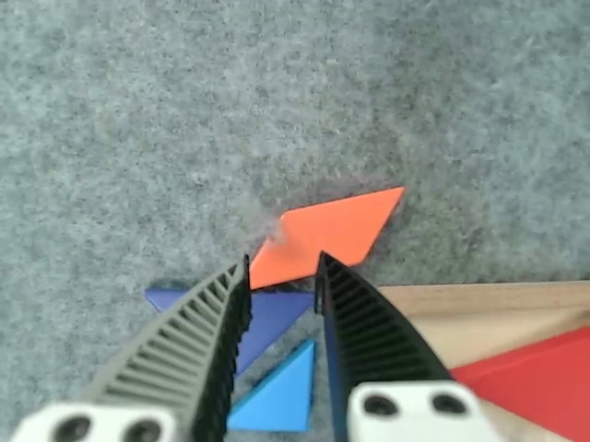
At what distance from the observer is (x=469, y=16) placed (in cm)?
17.1

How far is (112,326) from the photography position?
0.16 metres

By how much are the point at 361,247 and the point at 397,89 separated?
0.07 metres

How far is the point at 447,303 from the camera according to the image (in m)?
0.17

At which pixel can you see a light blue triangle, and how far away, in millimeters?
[282, 395], 157 millimeters

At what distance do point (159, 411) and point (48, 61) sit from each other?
0.469 ft

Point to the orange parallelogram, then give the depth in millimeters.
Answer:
(327, 233), 158 millimeters

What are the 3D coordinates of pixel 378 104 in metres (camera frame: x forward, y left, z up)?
(0.168, -0.034, 0.047)

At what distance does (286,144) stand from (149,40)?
0.212 feet

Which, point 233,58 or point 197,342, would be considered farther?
point 233,58

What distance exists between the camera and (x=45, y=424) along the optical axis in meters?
0.07

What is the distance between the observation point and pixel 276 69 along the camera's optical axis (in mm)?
164

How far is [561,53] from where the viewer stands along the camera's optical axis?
0.575ft

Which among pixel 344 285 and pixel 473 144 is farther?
pixel 473 144

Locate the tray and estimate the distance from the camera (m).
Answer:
[478, 308], 0.167 m

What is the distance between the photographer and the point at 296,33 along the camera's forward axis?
0.540 feet

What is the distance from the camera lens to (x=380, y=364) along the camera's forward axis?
90mm

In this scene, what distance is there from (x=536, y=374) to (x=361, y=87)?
0.437ft

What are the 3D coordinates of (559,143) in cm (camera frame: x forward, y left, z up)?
(17.6, -11.2, 3.3)

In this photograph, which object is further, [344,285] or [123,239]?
[123,239]
